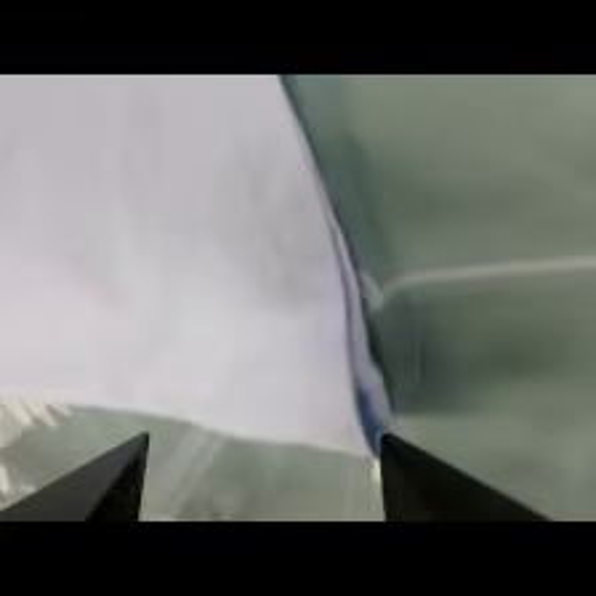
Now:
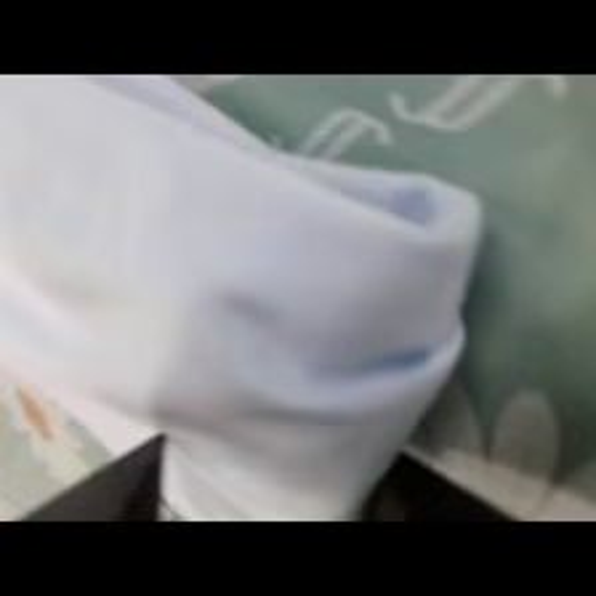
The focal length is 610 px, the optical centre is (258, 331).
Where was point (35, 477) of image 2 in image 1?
out of view
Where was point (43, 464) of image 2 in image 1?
out of view
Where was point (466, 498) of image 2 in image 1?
on the gripper
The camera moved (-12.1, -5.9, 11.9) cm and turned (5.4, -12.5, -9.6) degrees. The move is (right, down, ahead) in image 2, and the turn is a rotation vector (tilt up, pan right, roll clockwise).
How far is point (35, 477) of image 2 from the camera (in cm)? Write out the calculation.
Same point in image 1: out of view, so can't triangulate
Depth by eye: about 49.6 cm
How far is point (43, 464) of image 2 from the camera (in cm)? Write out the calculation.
Same point in image 1: out of view, so can't triangulate
Depth by eye: about 45.4 cm
